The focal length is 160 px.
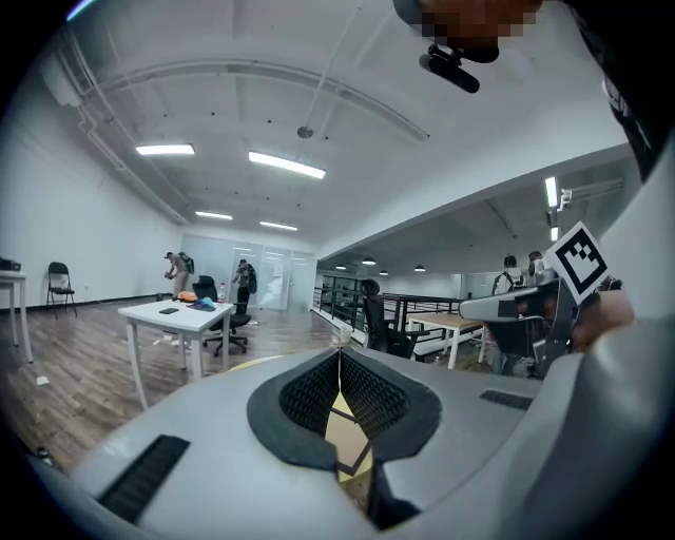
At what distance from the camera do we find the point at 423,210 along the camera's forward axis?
6.409ft

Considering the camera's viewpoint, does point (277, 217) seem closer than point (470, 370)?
No

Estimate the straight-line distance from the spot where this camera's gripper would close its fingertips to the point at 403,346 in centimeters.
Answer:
141.1

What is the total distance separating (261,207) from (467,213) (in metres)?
6.67

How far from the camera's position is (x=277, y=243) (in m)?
5.56

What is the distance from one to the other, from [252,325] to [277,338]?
895 millimetres

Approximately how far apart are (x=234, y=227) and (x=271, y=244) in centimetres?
148.5

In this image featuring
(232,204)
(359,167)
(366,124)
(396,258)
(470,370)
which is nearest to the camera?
(470,370)

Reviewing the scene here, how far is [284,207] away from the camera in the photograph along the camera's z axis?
5.31 metres

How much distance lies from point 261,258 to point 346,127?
4741mm

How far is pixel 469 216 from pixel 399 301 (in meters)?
4.08

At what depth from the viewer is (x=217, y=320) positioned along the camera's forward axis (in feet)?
3.42

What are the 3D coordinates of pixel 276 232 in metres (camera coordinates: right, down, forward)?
(-2.294, -1.373, 5.569)

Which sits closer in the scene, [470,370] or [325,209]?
[470,370]

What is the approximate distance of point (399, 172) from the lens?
2.45 meters

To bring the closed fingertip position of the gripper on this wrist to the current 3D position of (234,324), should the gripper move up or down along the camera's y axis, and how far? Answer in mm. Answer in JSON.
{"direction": "down", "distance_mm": 684}

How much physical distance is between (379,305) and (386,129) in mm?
2752

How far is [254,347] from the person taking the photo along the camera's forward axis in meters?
2.14

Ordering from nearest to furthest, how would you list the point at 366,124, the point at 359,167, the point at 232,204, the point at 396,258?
the point at 366,124
the point at 359,167
the point at 232,204
the point at 396,258

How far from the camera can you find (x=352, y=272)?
6.27m

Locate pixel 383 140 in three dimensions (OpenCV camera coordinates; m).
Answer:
(0.780, -2.284, 2.313)

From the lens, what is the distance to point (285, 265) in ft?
18.43

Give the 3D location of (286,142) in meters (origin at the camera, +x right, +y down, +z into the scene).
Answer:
(-1.018, -2.451, 2.515)

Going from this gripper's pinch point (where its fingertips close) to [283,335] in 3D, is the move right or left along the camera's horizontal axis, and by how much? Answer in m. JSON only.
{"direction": "left", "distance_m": 1.106}

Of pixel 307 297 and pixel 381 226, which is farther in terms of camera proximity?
pixel 307 297

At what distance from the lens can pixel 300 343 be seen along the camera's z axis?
2.66 metres

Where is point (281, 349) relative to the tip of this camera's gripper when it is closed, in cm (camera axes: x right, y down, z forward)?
(-91.4, 119.7, 214.7)
